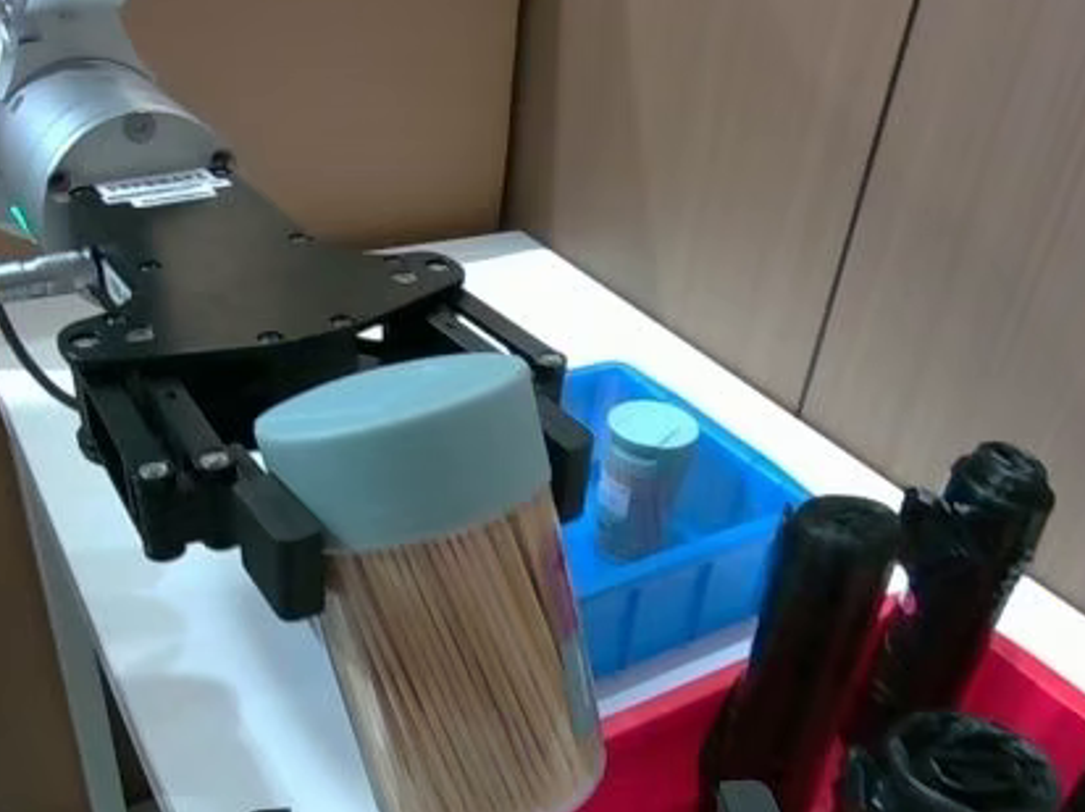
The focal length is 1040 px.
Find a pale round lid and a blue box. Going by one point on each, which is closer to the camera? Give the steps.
Pale round lid: pixel (411, 450), depth ≈ 16.1 cm
Blue box: pixel (650, 605), depth ≈ 50.1 cm
Depths: 16.1 < 50.1
Answer: pale round lid
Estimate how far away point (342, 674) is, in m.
0.183
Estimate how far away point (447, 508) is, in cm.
16.5
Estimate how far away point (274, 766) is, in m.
0.455
